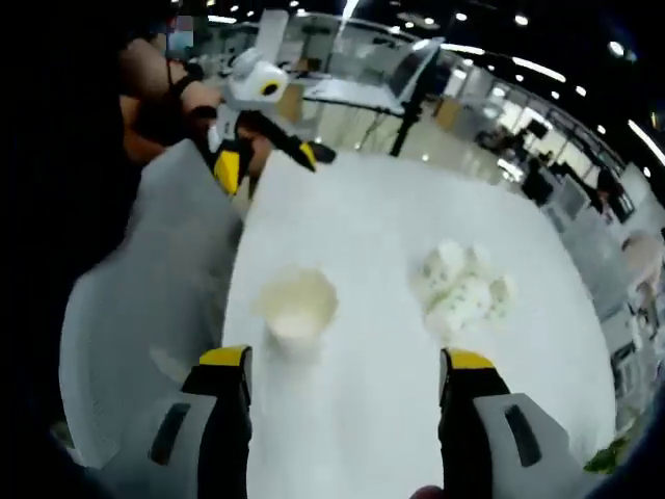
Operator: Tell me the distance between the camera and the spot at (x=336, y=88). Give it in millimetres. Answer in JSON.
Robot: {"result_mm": 543}
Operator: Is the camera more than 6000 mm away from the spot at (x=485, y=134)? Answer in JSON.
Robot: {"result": false}
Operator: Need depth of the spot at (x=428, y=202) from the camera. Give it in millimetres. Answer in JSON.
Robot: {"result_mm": 499}
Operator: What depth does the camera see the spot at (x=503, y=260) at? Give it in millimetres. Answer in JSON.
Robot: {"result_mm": 435}
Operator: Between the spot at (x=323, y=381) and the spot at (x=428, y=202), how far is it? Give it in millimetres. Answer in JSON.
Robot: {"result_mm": 449}
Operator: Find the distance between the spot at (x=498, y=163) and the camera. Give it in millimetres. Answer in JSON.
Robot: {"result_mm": 3743}
